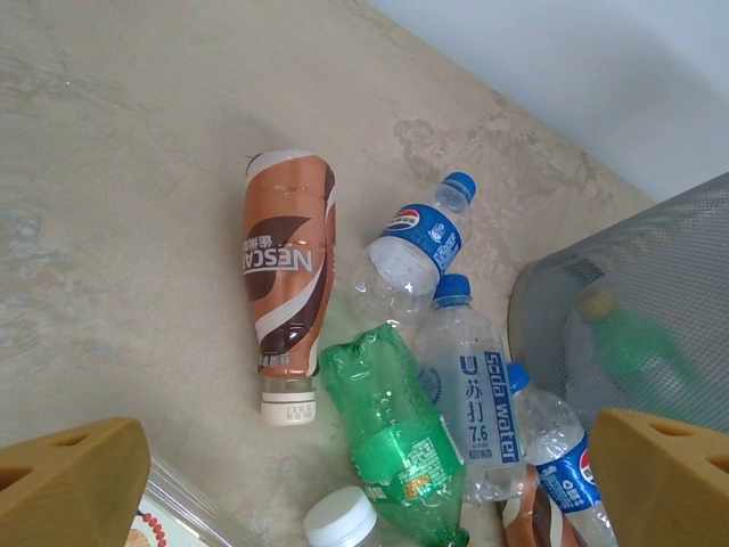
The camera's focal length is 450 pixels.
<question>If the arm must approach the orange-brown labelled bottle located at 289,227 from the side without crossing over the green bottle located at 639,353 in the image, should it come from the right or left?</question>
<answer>Left.</answer>
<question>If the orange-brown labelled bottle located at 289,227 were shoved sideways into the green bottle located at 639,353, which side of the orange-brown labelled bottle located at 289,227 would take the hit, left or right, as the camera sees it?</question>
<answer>Right.</answer>
